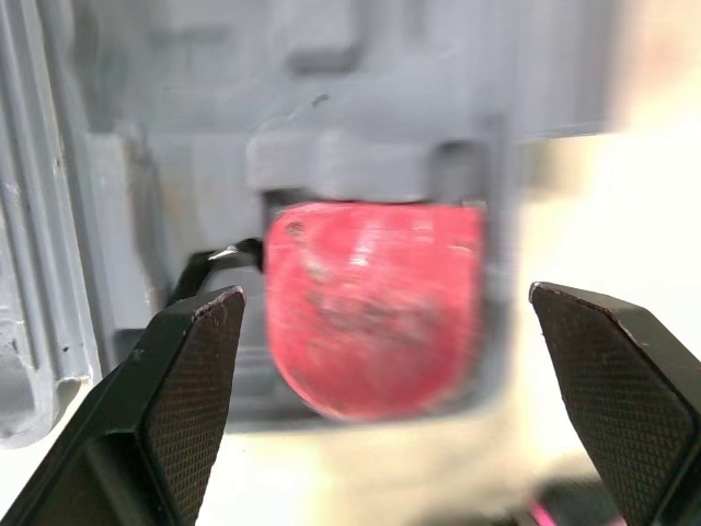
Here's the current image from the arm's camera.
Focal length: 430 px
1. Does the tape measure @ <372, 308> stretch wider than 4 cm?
Yes.
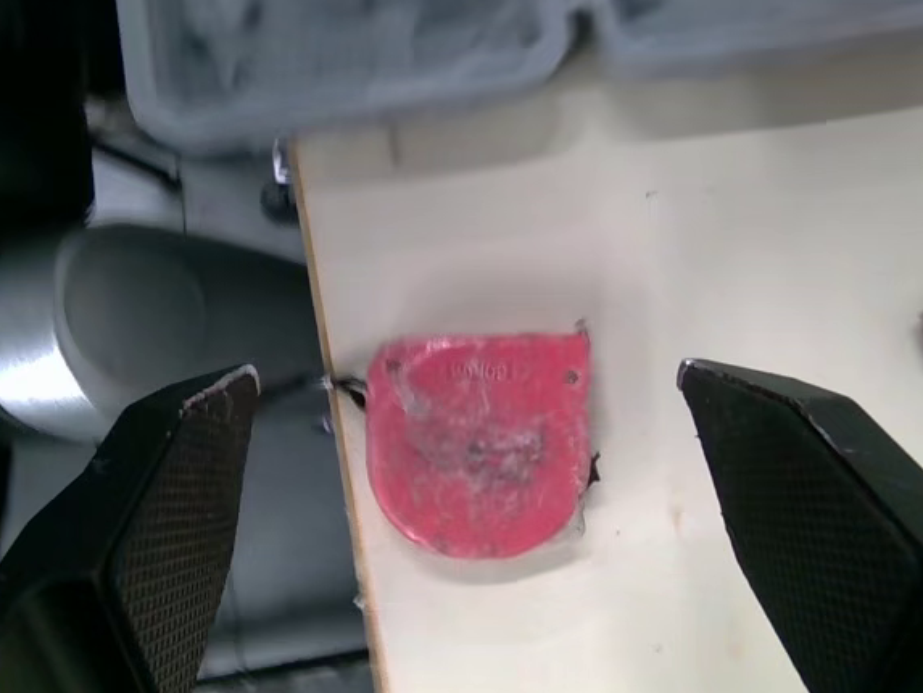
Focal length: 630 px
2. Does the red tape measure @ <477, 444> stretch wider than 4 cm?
Yes.
